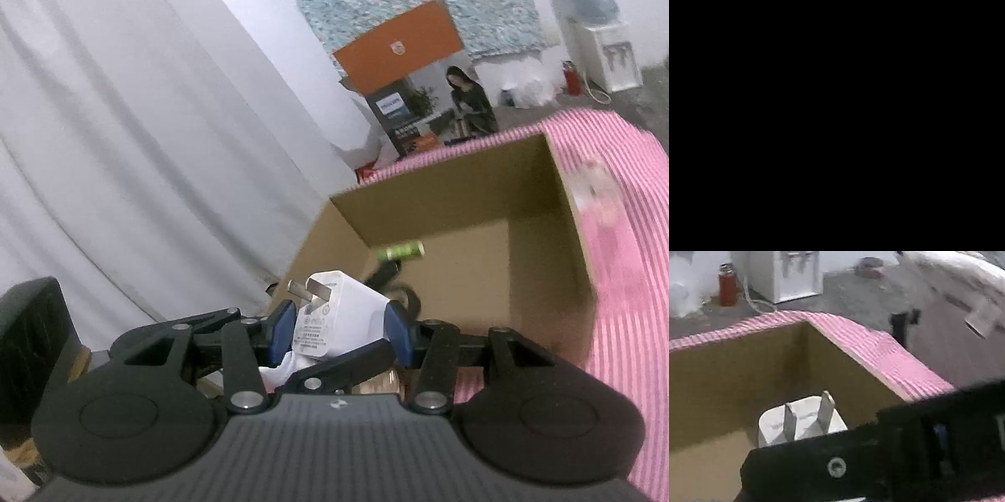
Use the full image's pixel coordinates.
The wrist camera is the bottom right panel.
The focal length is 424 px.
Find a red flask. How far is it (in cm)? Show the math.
Pixel: (725, 284)
Edges: (728, 263), (728, 307)
Size in pixels = 307 − 263 = 44 px
Real size ≈ 19.5 cm
Distance = focal length × real size ÷ size in pixels = 424 × 19.5 ÷ 44 = 187.9 cm
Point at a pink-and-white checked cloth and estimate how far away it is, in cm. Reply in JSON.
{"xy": [866, 341], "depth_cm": 59.0}
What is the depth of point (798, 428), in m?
0.157
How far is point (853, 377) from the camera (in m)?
0.353
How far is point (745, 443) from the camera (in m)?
0.421
